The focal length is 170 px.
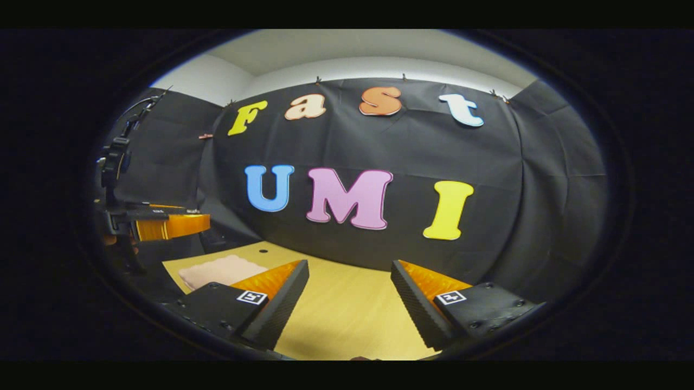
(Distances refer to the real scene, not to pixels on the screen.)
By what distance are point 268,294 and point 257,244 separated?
1.100 meters

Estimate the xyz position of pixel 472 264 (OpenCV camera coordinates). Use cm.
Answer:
(62.9, 32.0, 57.8)

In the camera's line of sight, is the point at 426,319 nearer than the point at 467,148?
Yes

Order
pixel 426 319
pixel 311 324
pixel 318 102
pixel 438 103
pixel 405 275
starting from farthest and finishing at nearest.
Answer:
pixel 318 102, pixel 438 103, pixel 311 324, pixel 405 275, pixel 426 319

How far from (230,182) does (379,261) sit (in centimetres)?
99.3

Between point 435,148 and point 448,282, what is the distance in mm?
644

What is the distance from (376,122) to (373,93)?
21.5 centimetres

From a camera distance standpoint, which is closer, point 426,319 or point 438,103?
point 426,319

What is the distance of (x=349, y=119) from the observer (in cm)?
64.4

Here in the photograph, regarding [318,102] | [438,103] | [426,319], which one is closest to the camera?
[426,319]

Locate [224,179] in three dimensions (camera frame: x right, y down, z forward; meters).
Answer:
(-0.766, -0.205, 0.773)

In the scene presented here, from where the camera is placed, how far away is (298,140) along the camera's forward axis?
0.748m

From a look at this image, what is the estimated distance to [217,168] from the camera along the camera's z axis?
73.5 cm

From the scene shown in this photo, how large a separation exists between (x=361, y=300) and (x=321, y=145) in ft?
2.590

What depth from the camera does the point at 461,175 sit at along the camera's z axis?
0.537 meters

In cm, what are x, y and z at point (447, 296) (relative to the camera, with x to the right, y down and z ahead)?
(5.9, 5.8, 6.7)

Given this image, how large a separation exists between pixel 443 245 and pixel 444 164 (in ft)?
1.287

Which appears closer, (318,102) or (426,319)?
(426,319)

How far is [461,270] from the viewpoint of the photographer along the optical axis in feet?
1.983

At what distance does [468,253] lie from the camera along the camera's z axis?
1.898 feet

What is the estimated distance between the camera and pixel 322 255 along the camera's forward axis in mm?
827

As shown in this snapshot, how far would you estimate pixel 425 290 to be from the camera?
86 millimetres

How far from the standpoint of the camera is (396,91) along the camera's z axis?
552mm
